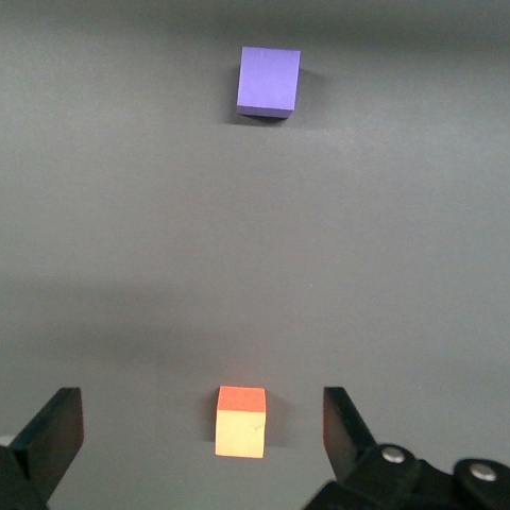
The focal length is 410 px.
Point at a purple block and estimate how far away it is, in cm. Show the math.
Position in the image: (269, 71)
Opposite edges: (239, 79), (297, 84)
Size in the image = sqrt((297 - 239)**2 + (84 - 79)**2) = 58 px
Physical size ~ 6.1 cm
Depth = focal length * physical size / size in the image = 410 * 6.1 / 58 = 43.1 cm
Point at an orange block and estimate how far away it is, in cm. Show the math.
Position in the image: (241, 408)
Opposite edges: (239, 456), (242, 388)
Size in the image = sqrt((242 - 239)**2 + (456 - 388)**2) = 68 px
Physical size ~ 8.1 cm
Depth = focal length * physical size / size in the image = 410 * 8.1 / 68 = 48.8 cm
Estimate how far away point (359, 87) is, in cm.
47.5
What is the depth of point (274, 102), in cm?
43.0
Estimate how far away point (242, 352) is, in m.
0.543
